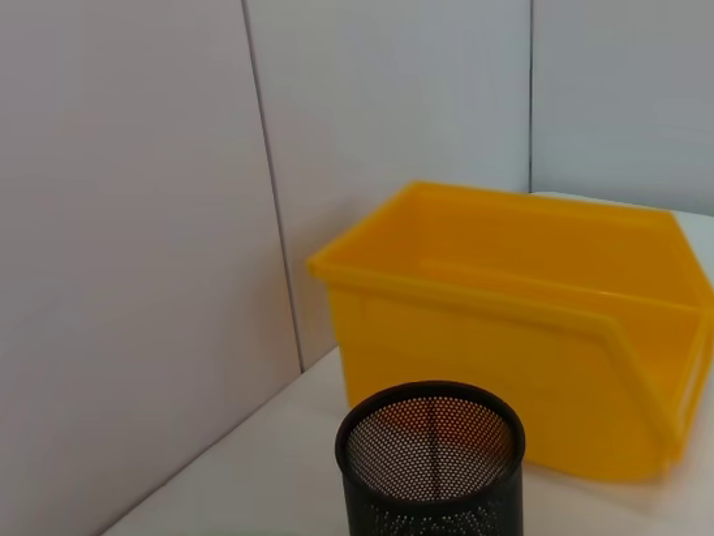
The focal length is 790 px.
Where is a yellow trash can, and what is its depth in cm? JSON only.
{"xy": [521, 322], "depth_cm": 41.6}
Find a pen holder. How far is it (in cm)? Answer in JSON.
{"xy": [430, 476], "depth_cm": 39.6}
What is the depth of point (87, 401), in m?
0.419
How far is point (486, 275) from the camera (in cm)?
55.9
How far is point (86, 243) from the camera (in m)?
0.399
